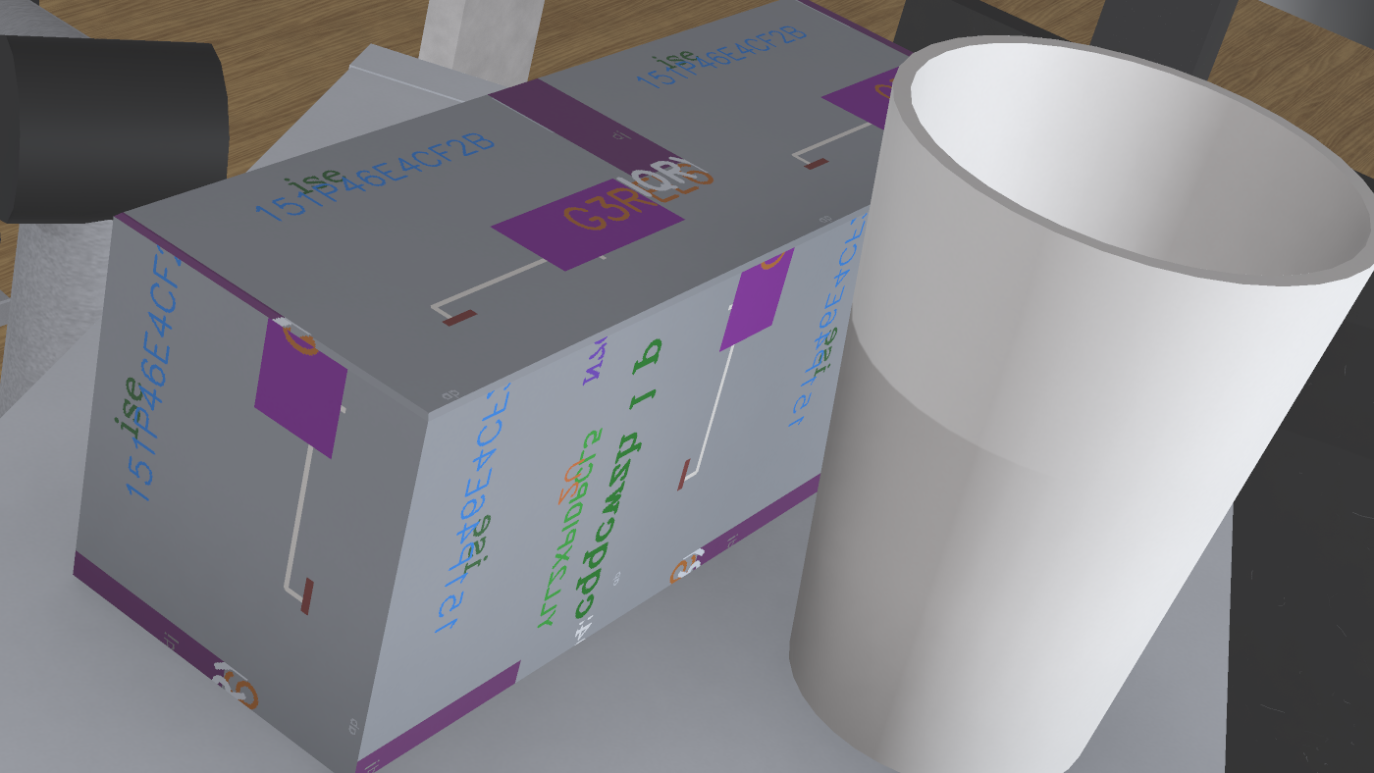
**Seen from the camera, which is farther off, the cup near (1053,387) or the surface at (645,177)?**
surface at (645,177)

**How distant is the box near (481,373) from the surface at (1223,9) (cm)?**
408.9

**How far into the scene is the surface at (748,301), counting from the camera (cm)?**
39.6

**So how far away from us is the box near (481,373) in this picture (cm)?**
34.0

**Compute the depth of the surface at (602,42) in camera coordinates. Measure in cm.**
429.5

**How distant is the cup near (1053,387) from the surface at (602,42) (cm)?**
400.8

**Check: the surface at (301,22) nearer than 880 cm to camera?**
yes

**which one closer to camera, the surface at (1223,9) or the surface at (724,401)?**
surface at (724,401)

